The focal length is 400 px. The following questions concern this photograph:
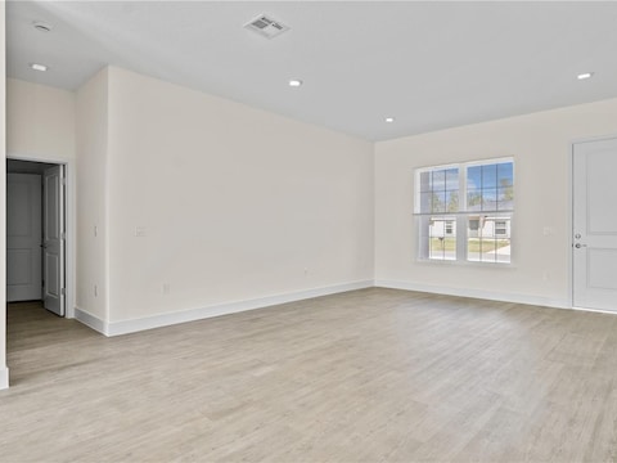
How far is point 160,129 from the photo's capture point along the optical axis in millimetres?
4661

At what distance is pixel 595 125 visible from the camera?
5127 mm

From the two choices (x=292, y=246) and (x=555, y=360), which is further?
(x=292, y=246)

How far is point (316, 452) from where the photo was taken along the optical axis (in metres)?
2.03

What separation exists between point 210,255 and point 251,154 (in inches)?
60.1

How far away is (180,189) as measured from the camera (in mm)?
4864

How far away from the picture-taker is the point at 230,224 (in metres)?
5.37

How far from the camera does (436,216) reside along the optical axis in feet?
22.9

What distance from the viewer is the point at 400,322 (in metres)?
4.73

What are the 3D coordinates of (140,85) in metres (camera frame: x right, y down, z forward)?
(-1.86, -1.63, 4.49)

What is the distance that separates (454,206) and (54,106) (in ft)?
19.5

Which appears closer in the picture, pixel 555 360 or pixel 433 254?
pixel 555 360

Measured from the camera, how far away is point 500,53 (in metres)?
3.73

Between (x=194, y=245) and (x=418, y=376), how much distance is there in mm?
3155

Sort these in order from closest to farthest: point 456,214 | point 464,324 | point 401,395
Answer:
point 401,395, point 464,324, point 456,214

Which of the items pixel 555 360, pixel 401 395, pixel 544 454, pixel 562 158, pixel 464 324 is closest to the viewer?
pixel 544 454

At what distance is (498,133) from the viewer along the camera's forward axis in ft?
19.8

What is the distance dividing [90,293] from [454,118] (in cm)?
553

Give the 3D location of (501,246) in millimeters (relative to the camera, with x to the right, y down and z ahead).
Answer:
(3055, 232, 6112)

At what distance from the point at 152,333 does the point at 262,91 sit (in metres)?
3.12

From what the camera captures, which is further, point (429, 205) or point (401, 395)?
point (429, 205)

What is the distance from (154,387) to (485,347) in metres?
2.89

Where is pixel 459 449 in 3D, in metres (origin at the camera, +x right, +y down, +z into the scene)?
(0.78, 1.13, 2.02)
